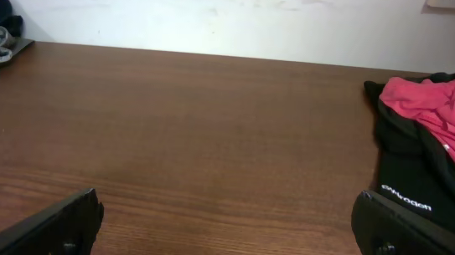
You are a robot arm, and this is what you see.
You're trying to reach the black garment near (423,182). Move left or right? right
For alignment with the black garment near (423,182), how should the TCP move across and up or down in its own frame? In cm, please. right by 23.3 cm, then down by 14.7 cm
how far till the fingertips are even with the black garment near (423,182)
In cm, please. approx. 18.2 cm
